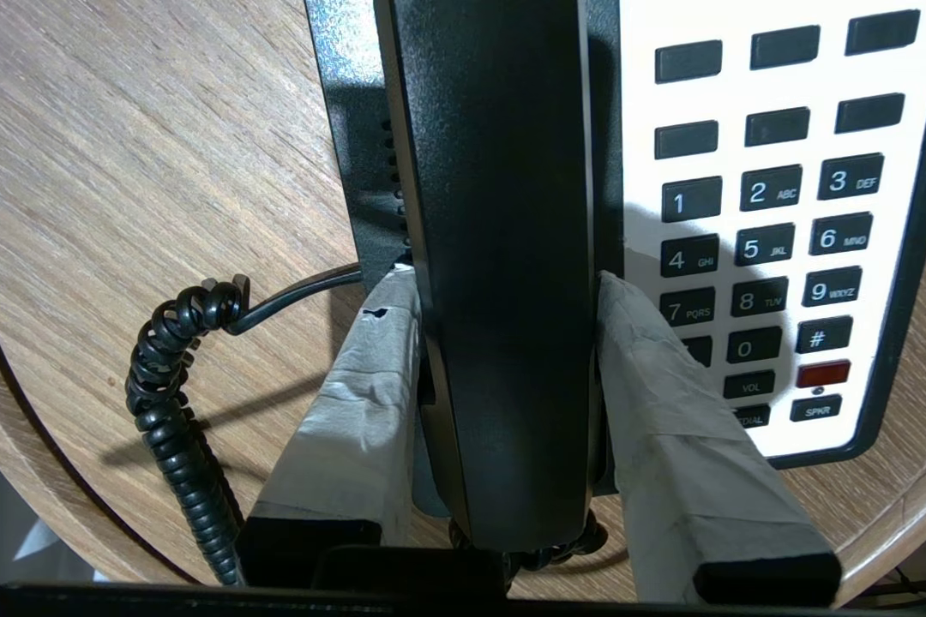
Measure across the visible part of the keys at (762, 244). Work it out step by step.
Physical span ≈ 1.4 cm
Edges: (736, 249), (793, 240)
Span in pixels = √((793 - 736)² + (249 - 240)²) = 58 px
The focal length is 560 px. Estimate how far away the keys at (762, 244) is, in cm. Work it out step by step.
Distance from the camera = focal length · physical span / span in pixels = 560 · 1.4 / 58 = 13.5 cm
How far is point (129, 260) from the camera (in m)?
0.191
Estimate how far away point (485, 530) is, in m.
0.155
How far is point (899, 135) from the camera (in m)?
0.123
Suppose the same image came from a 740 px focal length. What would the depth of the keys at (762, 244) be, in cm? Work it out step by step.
Distance from the camera = focal length · physical span / span in pixels = 740 · 1.4 / 58 = 17.9 cm
